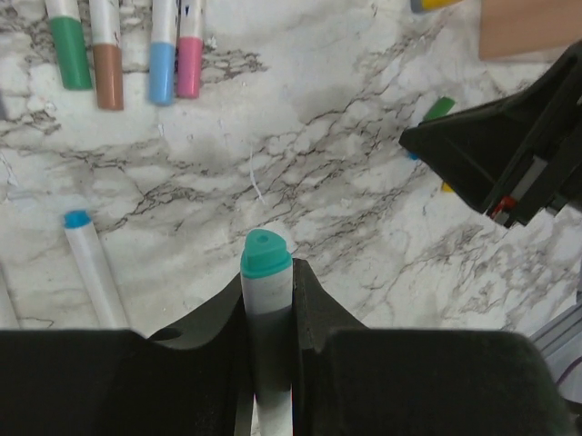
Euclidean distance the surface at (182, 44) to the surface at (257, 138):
6.9 centimeters
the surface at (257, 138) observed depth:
23.3 centimeters
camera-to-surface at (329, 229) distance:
28.1 centimeters
